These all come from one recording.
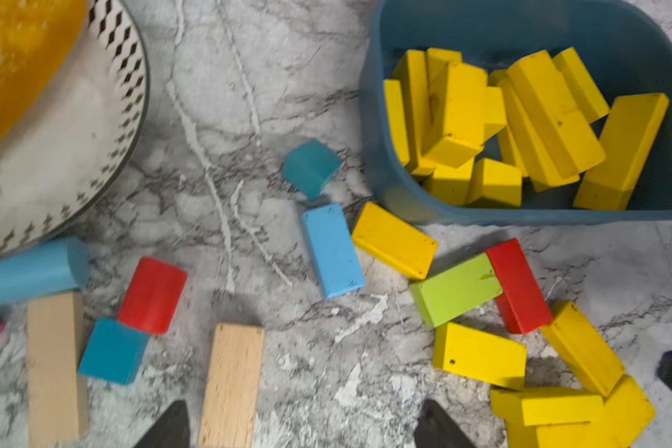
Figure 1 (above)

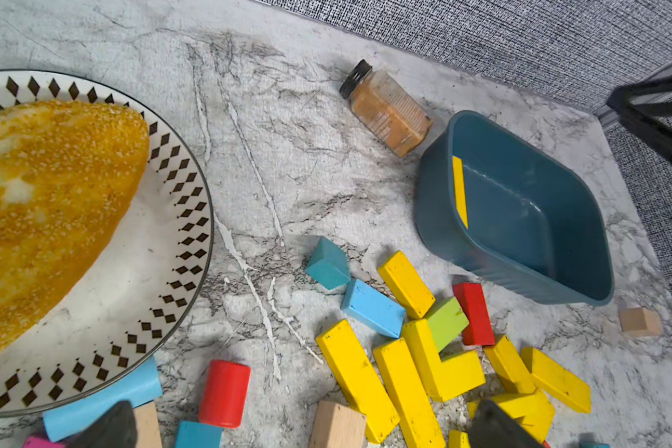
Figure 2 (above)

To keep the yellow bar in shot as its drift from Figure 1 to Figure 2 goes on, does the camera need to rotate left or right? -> left
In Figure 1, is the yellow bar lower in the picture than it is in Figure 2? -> no
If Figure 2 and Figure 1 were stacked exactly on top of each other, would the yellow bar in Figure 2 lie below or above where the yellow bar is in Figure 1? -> below
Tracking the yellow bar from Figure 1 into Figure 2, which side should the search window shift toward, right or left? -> left
